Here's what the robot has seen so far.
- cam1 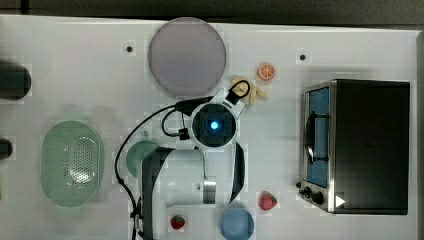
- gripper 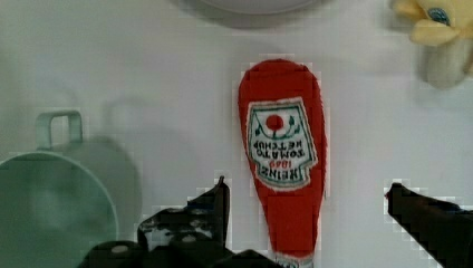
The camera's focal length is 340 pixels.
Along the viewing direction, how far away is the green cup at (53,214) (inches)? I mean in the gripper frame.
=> Depth: 12.7 inches.
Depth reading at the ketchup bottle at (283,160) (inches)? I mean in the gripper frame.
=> Somewhere near 11.5 inches.
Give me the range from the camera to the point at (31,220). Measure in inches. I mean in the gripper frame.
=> Approximately 12.4 inches.
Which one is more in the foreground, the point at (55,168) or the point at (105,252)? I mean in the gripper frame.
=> The point at (105,252), by the look of it.
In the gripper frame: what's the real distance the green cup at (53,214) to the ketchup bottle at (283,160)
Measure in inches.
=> My estimate is 8.7 inches.
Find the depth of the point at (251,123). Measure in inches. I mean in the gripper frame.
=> Around 11.7 inches.
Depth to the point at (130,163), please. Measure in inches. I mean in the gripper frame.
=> Approximately 12.8 inches.
